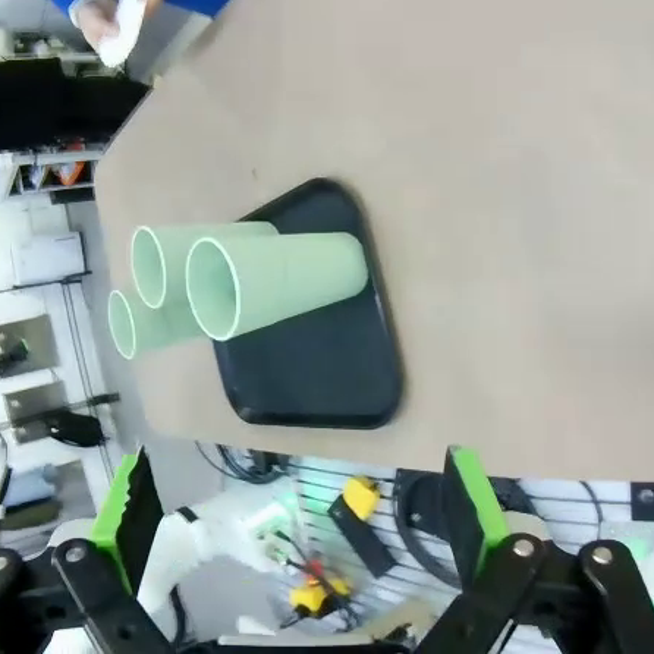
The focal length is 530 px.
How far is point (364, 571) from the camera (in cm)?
84.6
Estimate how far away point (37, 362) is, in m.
3.85
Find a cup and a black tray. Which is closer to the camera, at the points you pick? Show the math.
Cup: pixel (248, 283), depth ≈ 41.3 cm
Black tray: pixel (320, 368), depth ≈ 59.7 cm
Compare the depths: 41.3 < 59.7
Closer: cup
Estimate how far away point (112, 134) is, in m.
2.46
